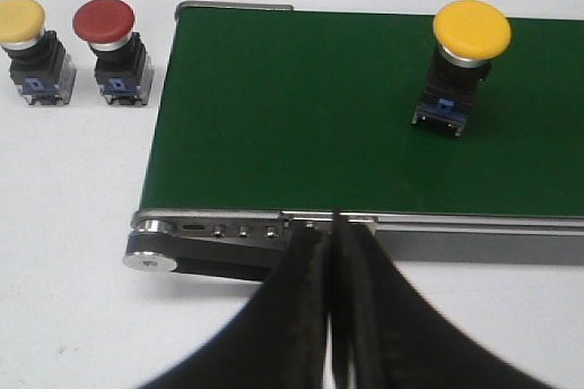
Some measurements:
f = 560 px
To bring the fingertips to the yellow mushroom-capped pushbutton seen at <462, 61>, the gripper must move 73 millimeters to the right, 7 millimeters up and 185 millimeters forward.
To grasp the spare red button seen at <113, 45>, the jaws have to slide left.
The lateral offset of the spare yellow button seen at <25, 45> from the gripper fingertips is 191 millimeters to the left.
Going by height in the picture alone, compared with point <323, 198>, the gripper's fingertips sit lower.
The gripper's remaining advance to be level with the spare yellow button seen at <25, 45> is 265 millimeters.
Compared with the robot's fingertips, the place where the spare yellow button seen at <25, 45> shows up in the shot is higher.
